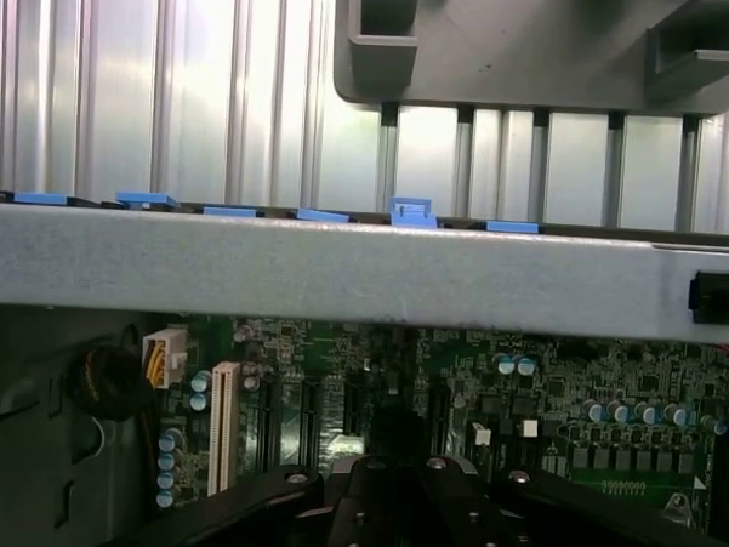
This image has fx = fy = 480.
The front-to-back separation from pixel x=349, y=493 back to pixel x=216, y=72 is 0.150 metres.
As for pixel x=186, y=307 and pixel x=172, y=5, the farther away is pixel x=172, y=5.
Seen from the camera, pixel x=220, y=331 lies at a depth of 0.231 metres.
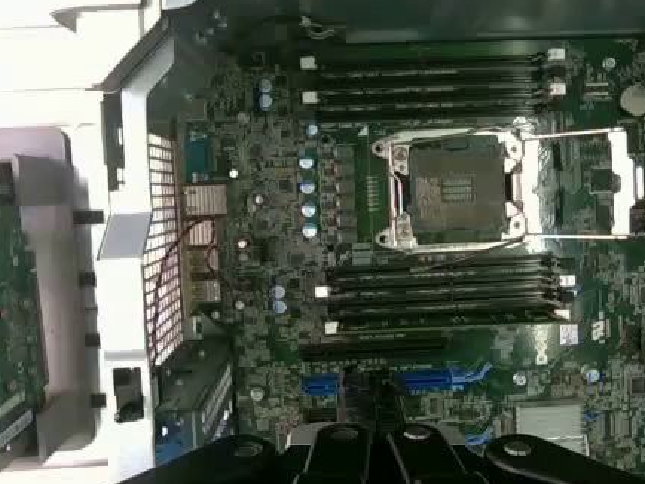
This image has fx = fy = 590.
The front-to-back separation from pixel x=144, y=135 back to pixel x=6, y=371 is 0.105 metres.
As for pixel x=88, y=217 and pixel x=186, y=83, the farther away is pixel x=88, y=217.
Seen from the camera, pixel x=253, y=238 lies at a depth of 0.359 metres.
